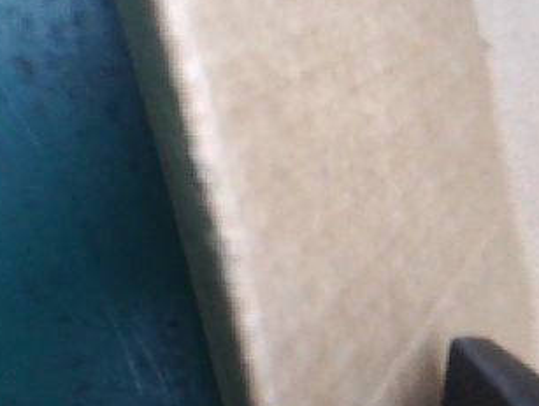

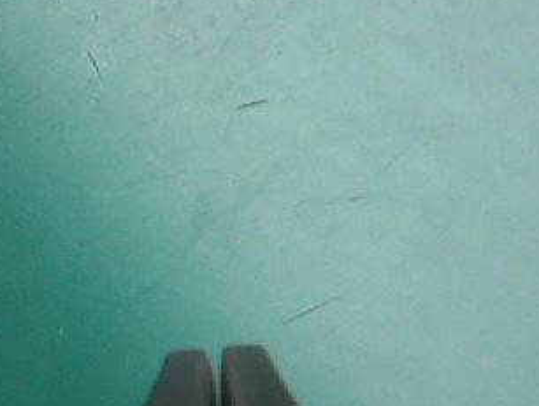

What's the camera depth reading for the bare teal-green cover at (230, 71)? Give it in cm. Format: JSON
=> {"value_cm": 26.0}
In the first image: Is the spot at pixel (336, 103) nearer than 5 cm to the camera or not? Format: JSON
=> {"value": false}
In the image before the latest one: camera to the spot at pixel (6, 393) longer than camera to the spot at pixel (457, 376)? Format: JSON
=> {"value": true}
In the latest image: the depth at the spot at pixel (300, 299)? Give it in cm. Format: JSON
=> {"value_cm": 24.0}
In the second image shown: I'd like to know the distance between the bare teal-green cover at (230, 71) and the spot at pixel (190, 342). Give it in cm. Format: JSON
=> {"value_cm": 8.1}
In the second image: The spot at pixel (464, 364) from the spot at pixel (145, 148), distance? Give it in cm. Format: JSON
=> {"value_cm": 10.7}
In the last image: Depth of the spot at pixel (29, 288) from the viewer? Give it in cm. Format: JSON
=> {"value_cm": 24.6}
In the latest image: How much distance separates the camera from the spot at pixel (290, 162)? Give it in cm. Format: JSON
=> {"value_cm": 25.1}
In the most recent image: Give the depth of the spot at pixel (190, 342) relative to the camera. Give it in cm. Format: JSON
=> {"value_cm": 23.9}
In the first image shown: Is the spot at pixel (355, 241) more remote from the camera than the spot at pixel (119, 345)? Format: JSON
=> {"value": false}
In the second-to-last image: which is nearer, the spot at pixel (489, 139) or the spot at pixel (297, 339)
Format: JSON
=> {"value": "spot at pixel (297, 339)"}
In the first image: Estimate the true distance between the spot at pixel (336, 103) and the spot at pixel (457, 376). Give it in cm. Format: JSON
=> {"value_cm": 3.8}
